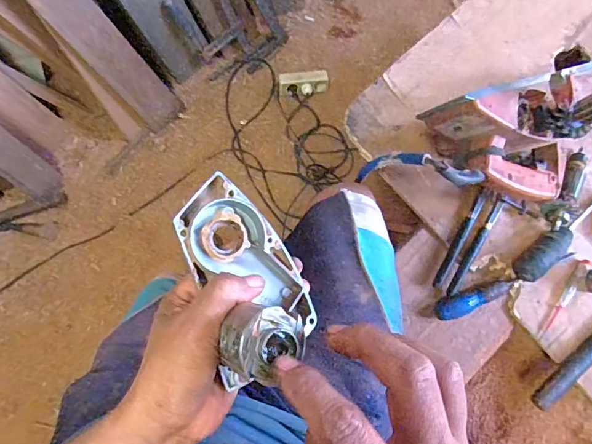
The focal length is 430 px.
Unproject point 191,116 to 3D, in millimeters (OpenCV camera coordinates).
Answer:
(-324, -326, 1315)

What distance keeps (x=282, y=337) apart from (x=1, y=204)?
4.407 ft

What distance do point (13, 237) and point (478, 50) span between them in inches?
51.07

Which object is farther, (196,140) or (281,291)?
(196,140)

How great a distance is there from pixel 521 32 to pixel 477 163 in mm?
310

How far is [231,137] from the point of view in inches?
52.22

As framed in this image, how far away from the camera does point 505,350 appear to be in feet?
2.135

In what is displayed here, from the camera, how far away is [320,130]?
52.19 inches

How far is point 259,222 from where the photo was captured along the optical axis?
32.7 centimetres

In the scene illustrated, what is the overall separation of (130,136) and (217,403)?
1124 mm

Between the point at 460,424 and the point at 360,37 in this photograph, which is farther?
the point at 360,37

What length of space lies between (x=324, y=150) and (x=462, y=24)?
2.273ft

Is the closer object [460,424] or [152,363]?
[460,424]

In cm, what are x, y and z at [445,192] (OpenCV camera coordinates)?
(21.3, -4.3, 60.8)

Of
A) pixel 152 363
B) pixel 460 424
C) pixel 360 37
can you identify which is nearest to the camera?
pixel 460 424

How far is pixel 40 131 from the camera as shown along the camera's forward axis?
4.136ft

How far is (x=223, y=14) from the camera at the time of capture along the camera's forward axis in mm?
1271

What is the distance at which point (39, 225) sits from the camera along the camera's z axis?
4.120 feet

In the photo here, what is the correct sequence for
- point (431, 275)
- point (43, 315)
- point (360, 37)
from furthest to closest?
point (360, 37)
point (43, 315)
point (431, 275)

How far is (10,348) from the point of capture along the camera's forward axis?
121.7 centimetres

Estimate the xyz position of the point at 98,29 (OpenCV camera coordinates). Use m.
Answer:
(-0.520, -0.507, 1.119)

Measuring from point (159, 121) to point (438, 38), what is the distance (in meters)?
0.903

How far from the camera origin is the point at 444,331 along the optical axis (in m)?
0.594
